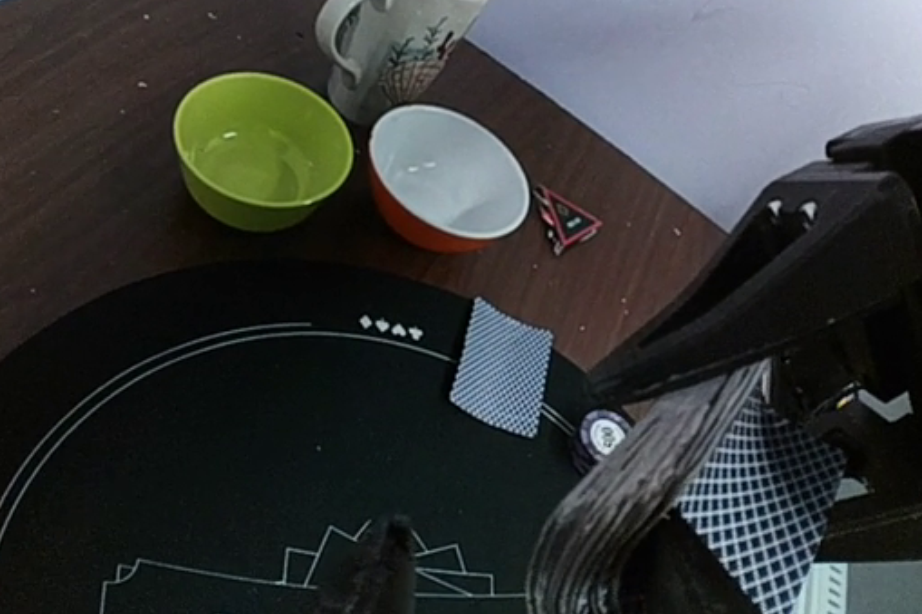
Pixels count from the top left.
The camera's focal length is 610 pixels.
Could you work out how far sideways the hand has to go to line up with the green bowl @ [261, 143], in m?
left by 0.180 meters

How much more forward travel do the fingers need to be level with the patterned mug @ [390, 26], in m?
about 0.355 meters

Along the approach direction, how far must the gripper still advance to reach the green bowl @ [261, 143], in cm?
about 30.3 centimeters

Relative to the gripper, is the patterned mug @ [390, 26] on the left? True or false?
true

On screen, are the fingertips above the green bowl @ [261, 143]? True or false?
false

